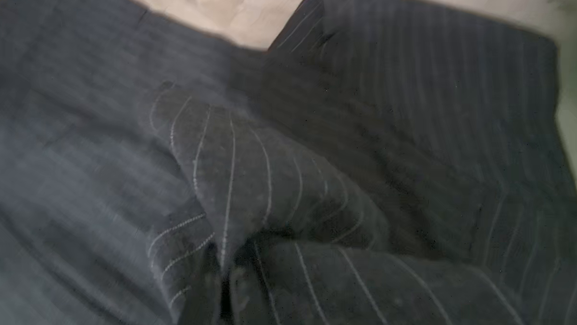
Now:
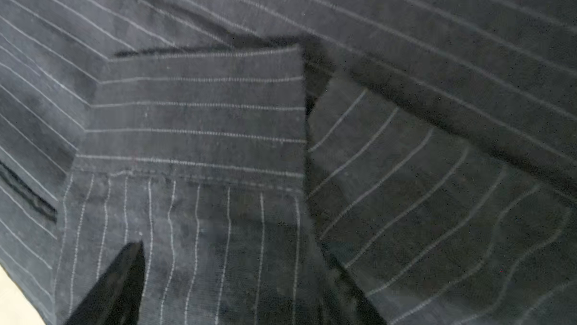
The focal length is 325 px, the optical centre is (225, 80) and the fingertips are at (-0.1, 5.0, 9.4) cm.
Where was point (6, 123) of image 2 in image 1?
[63, 244]
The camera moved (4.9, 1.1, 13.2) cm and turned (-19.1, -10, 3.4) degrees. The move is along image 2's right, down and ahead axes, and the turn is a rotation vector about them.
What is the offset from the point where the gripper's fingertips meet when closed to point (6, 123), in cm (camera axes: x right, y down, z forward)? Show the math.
Match in image 1: (63, 244)
Lens distortion: small
With the camera's turn undone = (63, 244) rotated by (19.1, 10, -3.4) degrees = (146, 124)
Shift in x = 146 - 6 = 140 px
Pixels from centre = 146 - 225 = -79 px
Depth = (focal length * move right - pixels from centre * move ahead) / shift = (325 * 4.9 - (-79) * 13.2) / 140 = (1592.5 - (-1042.8)) / 140 = 2635.3 / 140 = 18.8 cm
Right of the camera ~ -12.7 cm
Down from the camera ~ 2.3 cm
From the fingertips = (right, down, depth) - fingertips = (-12.7, 2.3, 18.8) - (-0.1, 5.0, 9.4) = (-12.6, -2.7, 9.4) cm
Between the fingers? no
